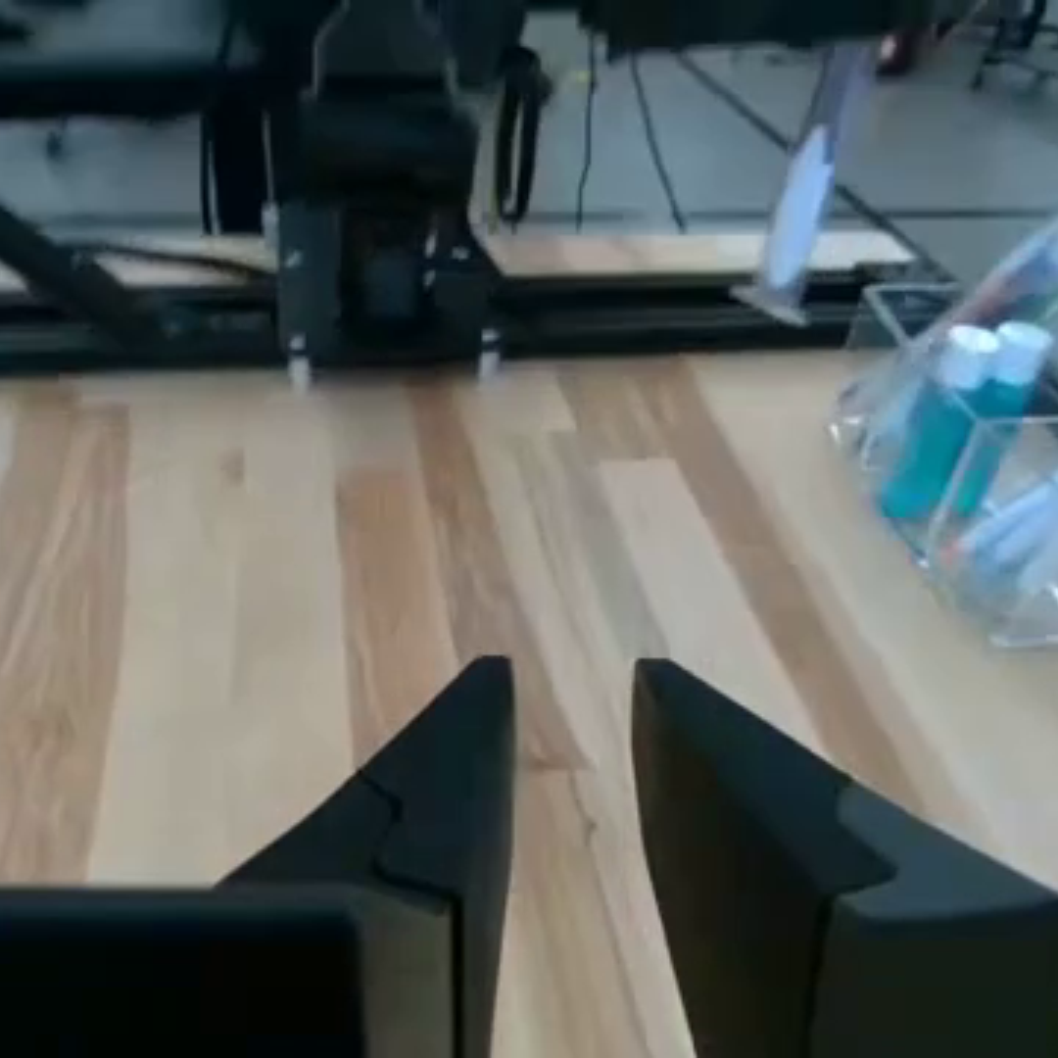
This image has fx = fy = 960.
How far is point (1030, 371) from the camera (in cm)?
41.9
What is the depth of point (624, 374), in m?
0.564
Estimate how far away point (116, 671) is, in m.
0.368
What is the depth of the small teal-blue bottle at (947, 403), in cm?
43.5
